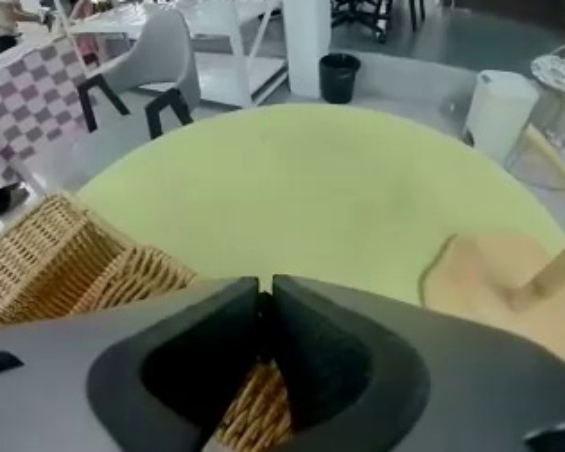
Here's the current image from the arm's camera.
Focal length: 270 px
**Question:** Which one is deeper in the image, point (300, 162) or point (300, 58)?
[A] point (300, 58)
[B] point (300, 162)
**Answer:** A

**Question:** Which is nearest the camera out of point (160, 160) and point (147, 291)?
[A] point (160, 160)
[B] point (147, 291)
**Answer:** B

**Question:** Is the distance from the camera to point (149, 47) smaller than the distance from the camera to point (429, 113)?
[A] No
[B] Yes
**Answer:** B

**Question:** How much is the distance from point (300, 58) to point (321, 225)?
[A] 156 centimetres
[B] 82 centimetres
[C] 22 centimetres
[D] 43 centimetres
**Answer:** A

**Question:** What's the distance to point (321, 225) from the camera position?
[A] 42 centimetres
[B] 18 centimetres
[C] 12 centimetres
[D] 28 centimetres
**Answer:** D

